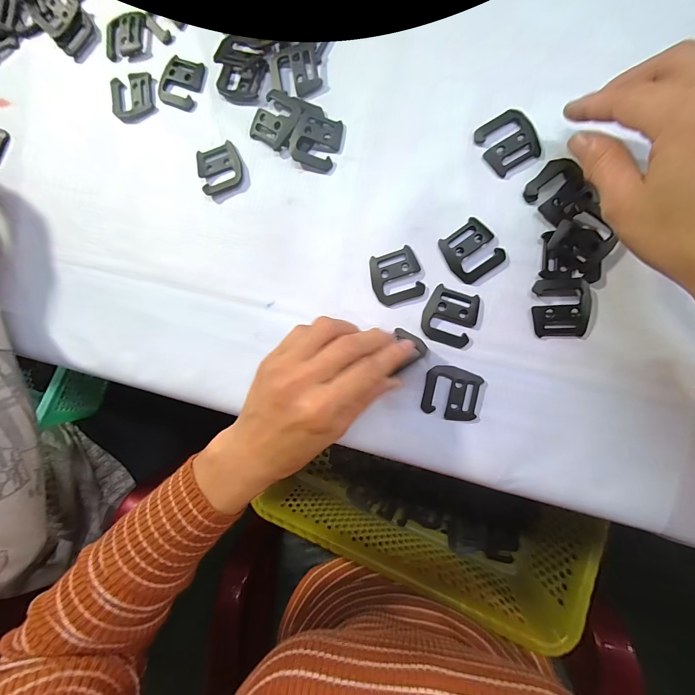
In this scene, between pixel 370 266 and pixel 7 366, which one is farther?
pixel 7 366

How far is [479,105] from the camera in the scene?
0.222 m

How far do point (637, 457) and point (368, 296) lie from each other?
0.705 feet

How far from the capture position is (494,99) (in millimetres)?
220

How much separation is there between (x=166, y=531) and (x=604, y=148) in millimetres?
349

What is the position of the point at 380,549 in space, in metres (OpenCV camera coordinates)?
(0.037, 0.225, 0.345)

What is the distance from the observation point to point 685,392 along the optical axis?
20.3 cm

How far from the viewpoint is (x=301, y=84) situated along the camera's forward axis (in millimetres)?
243

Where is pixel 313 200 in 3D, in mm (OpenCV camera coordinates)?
(-27, -116, 244)

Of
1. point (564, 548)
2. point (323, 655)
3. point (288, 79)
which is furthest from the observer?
point (564, 548)

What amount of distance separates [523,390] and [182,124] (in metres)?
0.347

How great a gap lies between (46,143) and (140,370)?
0.236 meters

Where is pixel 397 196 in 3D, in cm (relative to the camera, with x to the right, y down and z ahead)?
(3.8, -11.3, 23.2)

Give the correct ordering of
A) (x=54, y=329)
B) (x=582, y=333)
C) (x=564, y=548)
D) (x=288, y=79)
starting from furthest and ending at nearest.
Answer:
1. (x=564, y=548)
2. (x=54, y=329)
3. (x=288, y=79)
4. (x=582, y=333)

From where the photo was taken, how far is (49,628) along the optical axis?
19.9cm

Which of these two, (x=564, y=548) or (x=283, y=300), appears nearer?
(x=283, y=300)

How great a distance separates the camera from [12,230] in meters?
0.293

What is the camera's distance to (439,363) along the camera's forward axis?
0.743 feet

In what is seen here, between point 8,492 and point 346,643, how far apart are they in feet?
0.910

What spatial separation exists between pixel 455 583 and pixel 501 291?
316mm

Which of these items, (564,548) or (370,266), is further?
(564,548)

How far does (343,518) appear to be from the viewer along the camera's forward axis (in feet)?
1.246

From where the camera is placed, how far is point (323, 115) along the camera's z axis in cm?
24.0
